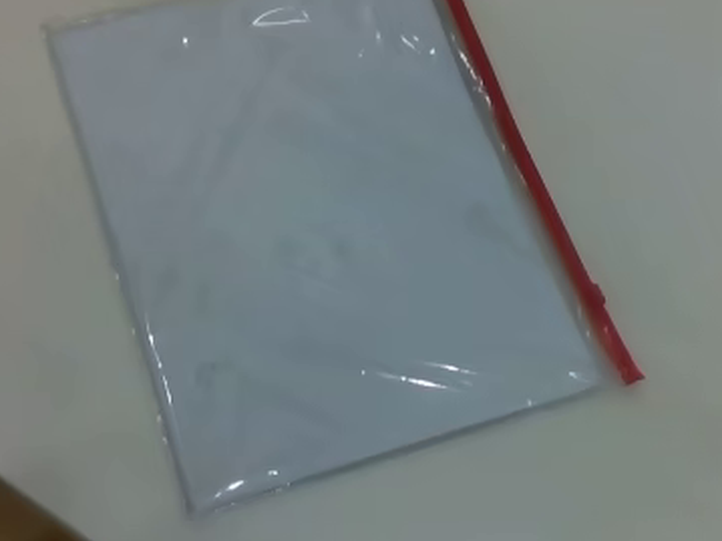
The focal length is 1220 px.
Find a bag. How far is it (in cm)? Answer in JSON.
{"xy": [328, 218], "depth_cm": 65.7}
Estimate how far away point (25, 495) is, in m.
0.588
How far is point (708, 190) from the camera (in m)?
0.673
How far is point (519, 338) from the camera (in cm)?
62.9
